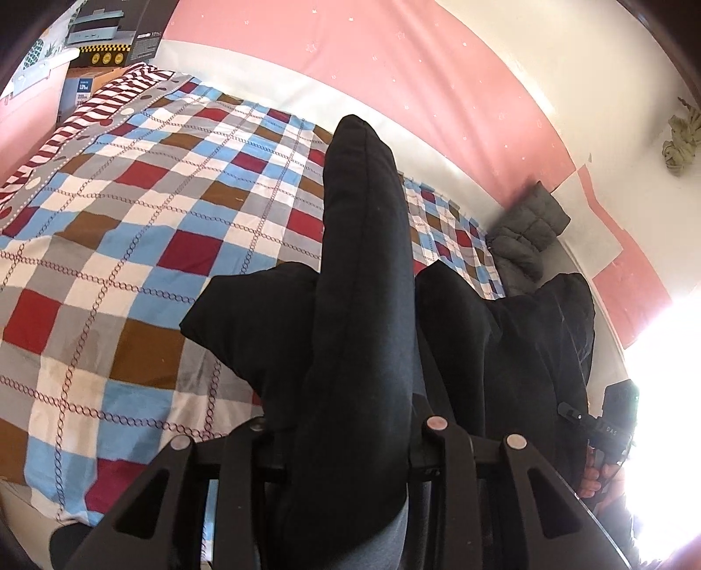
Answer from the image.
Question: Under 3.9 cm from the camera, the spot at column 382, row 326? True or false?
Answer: False.

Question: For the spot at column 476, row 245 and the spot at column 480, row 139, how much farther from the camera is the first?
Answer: Compared with the spot at column 480, row 139, the spot at column 476, row 245 is farther from the lens by 25.0 cm.

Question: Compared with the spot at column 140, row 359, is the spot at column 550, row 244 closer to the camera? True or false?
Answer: False.

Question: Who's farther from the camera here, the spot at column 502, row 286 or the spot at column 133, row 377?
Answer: Comparing the spot at column 133, row 377 and the spot at column 502, row 286, the more distant object is the spot at column 502, row 286.

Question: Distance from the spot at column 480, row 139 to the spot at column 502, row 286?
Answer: The segment joining the spot at column 502, row 286 and the spot at column 480, row 139 has a length of 58.5 cm.

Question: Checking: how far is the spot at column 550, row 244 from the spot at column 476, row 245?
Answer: The Euclidean distance from the spot at column 550, row 244 to the spot at column 476, row 245 measures 52.7 cm.

